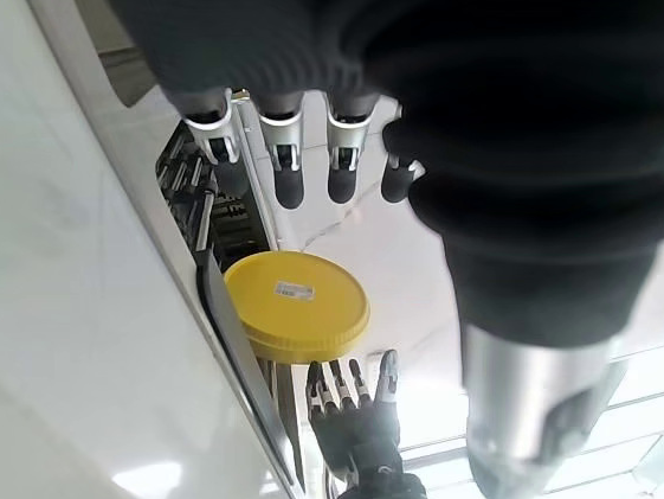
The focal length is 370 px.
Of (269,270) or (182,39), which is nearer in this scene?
(182,39)

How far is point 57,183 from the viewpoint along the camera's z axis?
0.09 m

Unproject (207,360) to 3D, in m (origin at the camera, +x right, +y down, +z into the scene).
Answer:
(-0.053, 0.047, 0.155)

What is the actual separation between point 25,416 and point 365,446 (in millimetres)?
312

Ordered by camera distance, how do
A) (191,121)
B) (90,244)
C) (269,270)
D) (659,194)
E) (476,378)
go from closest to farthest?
(659,194) < (476,378) < (90,244) < (191,121) < (269,270)

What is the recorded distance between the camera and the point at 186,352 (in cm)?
14.0

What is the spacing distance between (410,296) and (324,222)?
0.29 metres

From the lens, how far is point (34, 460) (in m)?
0.08

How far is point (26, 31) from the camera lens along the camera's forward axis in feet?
0.29

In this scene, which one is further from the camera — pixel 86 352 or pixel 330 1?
pixel 86 352

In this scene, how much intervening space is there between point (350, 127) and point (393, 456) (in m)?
0.30

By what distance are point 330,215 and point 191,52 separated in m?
0.66

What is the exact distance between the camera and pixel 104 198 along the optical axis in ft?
0.35

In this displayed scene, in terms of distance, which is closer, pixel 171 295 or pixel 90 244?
pixel 90 244

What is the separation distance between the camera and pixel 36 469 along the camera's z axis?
80 mm

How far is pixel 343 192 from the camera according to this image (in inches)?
6.91

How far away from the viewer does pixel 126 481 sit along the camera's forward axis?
0.350ft

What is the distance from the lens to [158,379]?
0.12m

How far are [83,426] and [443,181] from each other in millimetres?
104

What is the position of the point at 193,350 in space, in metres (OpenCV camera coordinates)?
(-0.055, 0.040, 0.145)

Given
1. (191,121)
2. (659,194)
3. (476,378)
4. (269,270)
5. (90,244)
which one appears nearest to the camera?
(659,194)

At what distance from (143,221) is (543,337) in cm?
11.9

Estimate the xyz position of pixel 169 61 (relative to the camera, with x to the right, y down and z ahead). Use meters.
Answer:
(-0.031, -0.036, 0.074)
